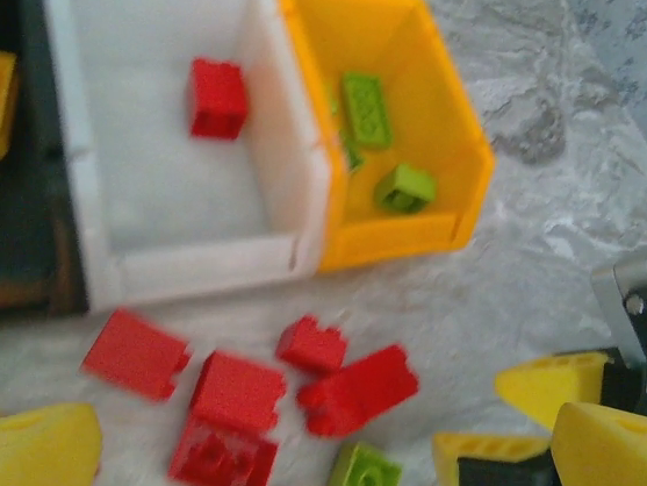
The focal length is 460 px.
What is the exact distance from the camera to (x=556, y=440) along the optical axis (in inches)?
3.59

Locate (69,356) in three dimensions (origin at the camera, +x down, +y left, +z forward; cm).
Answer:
(5.8, 13.1, 22.9)

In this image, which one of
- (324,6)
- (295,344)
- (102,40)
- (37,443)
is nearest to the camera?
(37,443)

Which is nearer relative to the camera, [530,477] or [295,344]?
[530,477]

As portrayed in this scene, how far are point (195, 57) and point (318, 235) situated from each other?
15.7 cm

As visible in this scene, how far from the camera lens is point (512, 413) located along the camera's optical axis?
32.2 cm

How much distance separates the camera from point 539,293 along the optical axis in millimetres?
377

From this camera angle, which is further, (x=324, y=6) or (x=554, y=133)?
(x=554, y=133)

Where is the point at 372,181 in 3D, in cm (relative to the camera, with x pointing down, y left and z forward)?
(-4.6, -3.7, 34.6)

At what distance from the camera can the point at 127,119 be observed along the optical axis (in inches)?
11.37

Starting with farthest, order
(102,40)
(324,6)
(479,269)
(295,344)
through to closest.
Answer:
(479,269) → (324,6) → (102,40) → (295,344)

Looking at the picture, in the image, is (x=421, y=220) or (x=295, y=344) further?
(x=421, y=220)

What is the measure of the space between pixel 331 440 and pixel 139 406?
4.33 inches

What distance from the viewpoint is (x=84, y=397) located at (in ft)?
0.737

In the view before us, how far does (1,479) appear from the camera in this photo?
0.214 ft

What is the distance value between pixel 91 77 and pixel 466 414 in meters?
0.331

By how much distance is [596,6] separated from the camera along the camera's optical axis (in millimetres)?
640

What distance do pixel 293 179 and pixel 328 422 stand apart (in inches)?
5.31

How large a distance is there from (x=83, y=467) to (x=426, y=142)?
11.82 inches

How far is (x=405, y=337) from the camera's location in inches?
12.27

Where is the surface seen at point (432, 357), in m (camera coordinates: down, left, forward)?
(0.079, -0.076, 0.314)

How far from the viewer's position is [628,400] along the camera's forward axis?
0.220 m

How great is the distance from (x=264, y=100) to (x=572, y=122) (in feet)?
1.223
